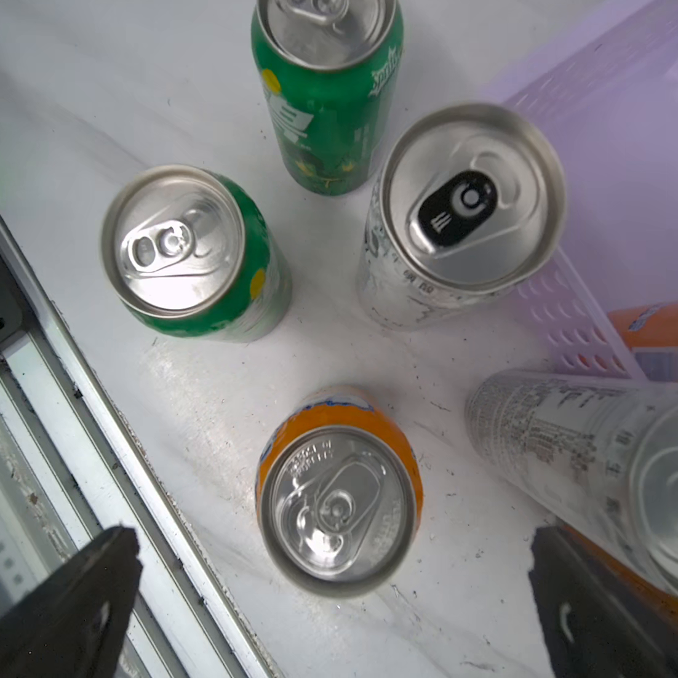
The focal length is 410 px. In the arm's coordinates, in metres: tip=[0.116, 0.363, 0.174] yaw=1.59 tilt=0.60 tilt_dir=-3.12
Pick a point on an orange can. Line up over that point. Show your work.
Orange can: at (340, 496)
Going straight down, the gripper lands at: (336, 492)
Error right in the image ≈ 0.002 m
Error up in the image ≈ -0.001 m
Image right, in the arm's axes = (cos(yaw), sin(yaw)) = (cos(1.59), sin(1.59)) = (-0.019, 1.000)
Image up, in the arm's axes = (-sin(yaw), cos(yaw)) = (-1.000, -0.019)
Move = error right × image right + error up × image up = 0.002 × (-0.019, 1.000) + (-0.001) × (-1.000, -0.019) = (0.001, 0.002) m
Goal = tip + move = (0.116, 0.363) + (0.001, 0.002) = (0.117, 0.365) m
Length of the move = √(0.001² + 0.002²) = 0.002 m
Already lined up (within 0.02 m)? 0.002 < 0.02, so yes
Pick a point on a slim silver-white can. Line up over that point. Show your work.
Slim silver-white can: at (467, 197)
Going straight down, the gripper lands at: (336, 492)
Error right in the image ≈ 0.038 m
Error up in the image ≈ 0.085 m
Image right, in the arm's axes = (cos(yaw), sin(yaw)) = (cos(1.59), sin(1.59)) = (-0.019, 1.000)
Image up, in the arm's axes = (-sin(yaw), cos(yaw)) = (-1.000, -0.019)
Move = error right × image right + error up × image up = 0.038 × (-0.019, 1.000) + 0.085 × (-1.000, -0.019) = (-0.086, 0.036) m
Goal = tip + move = (0.116, 0.363) + (-0.086, 0.036) = (0.030, 0.399) m
Length of the move = √((-0.086)² + 0.036²) = 0.093 m
Already lined up (within 0.02 m)? 0.093 ≥ 0.02, so no
